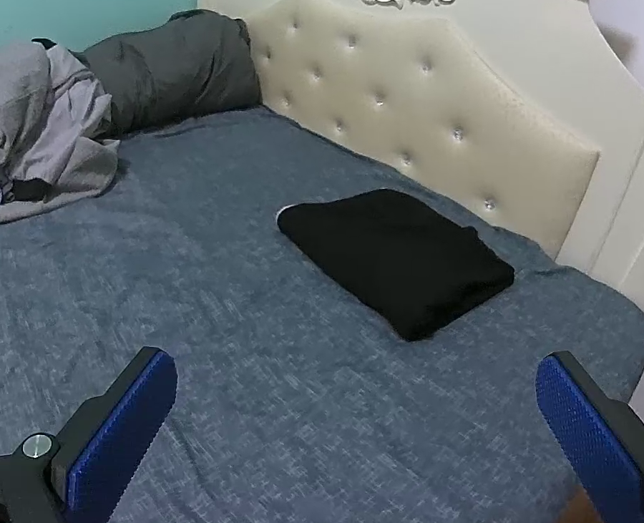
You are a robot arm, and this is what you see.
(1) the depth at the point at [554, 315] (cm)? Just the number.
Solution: 57.7
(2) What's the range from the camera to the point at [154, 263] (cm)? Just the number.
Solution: 64.9
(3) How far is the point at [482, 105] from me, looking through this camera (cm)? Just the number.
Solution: 69.5
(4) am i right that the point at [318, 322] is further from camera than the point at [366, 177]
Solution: no
